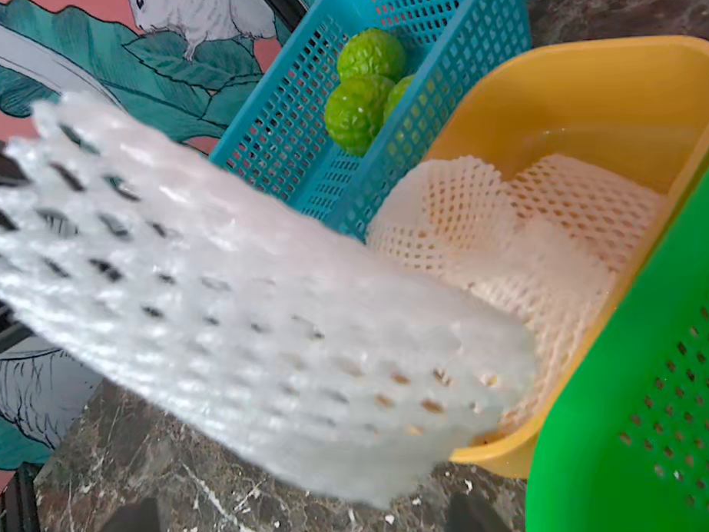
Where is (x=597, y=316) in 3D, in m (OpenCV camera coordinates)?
(0.108, 0.020, 0.252)

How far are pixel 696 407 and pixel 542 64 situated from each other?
8.99 inches

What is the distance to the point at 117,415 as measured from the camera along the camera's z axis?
23.15 inches

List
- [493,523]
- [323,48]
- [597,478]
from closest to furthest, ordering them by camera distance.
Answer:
1. [493,523]
2. [597,478]
3. [323,48]

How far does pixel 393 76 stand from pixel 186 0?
1.156 ft

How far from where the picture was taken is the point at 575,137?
379 millimetres

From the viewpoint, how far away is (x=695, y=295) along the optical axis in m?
0.196

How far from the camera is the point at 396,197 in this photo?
11.93 inches

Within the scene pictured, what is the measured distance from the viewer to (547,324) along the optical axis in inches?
10.57

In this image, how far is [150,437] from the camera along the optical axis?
1.722 feet

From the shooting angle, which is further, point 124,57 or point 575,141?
point 124,57

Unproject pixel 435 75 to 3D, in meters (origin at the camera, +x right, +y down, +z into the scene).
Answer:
(0.055, -0.125, 0.366)

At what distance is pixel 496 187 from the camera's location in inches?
10.77

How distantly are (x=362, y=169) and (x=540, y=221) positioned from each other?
0.375 feet

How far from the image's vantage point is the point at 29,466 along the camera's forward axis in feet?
2.229

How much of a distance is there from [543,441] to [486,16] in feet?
1.009

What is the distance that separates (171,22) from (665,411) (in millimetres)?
696

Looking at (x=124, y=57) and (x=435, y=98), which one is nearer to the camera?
(x=435, y=98)

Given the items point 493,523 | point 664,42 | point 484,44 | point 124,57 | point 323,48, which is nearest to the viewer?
point 493,523

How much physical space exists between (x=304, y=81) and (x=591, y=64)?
0.311m

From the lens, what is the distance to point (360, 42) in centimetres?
52.1

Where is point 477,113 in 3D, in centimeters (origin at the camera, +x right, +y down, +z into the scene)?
(8.6, -10.3, 37.8)

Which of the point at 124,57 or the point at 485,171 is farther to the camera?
the point at 124,57
